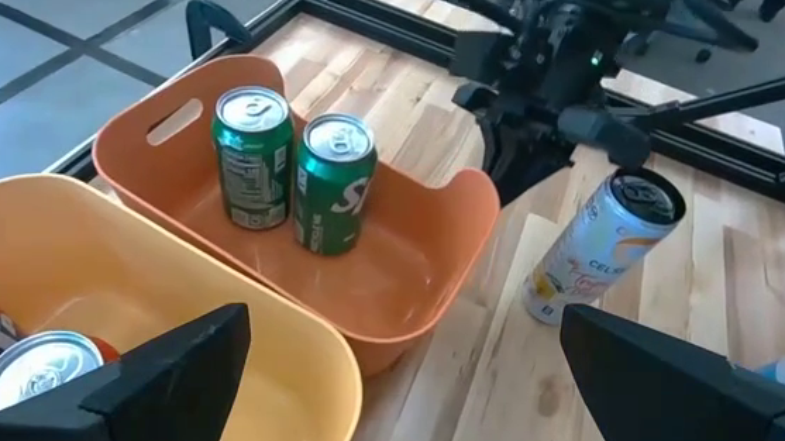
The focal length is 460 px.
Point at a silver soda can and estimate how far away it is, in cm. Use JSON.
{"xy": [632, 213], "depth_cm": 30.8}
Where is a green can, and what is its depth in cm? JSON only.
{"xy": [337, 152], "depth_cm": 34.0}
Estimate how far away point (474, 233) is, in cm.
35.6
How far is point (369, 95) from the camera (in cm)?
59.2
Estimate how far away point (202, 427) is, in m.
0.083
